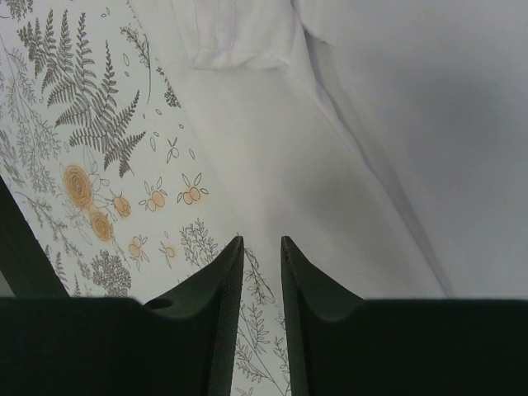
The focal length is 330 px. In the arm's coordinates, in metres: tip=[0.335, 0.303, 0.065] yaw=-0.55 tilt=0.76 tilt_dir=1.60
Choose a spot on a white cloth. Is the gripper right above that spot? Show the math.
White cloth: at (295, 177)
Where the gripper would land: (300, 215)
Gap right in the picture ≈ -0.003 m
Gap up in the picture ≈ 0.022 m
Picture right, in the arm's axes = (cos(yaw), sin(yaw)) = (cos(-0.55), sin(-0.55)) = (0.853, -0.523)
Picture up, in the arm's axes = (-sin(yaw), cos(yaw)) = (0.523, 0.853)
Move = gap right · picture right + gap up · picture up = -0.003 · (0.853, -0.523) + 0.022 · (0.523, 0.853) = (0.009, 0.020) m
Goal = tip + move = (0.335, 0.303) + (0.009, 0.020) = (0.344, 0.323) m
Distance to move = √(0.009² + 0.020²) = 0.022 m
Lined up (within 0.02 m)? 0.022 ≥ 0.02, so no
